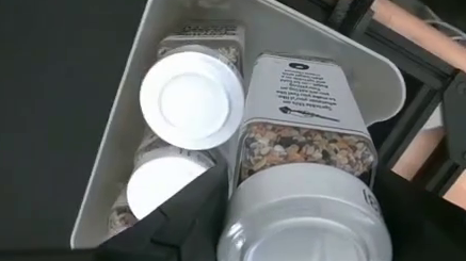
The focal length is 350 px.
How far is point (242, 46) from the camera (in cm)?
15.5
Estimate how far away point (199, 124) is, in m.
0.153
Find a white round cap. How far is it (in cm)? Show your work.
Position in the image: (306, 249)
Edge pixels: (221, 237), (388, 237)
Apparent size = 388 − 221 = 167 px
True size ≈ 4.2 cm
Depth = focal length × true size / apparent size = 350 × 4.2 / 167 = 8.8 cm
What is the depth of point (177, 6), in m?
0.164
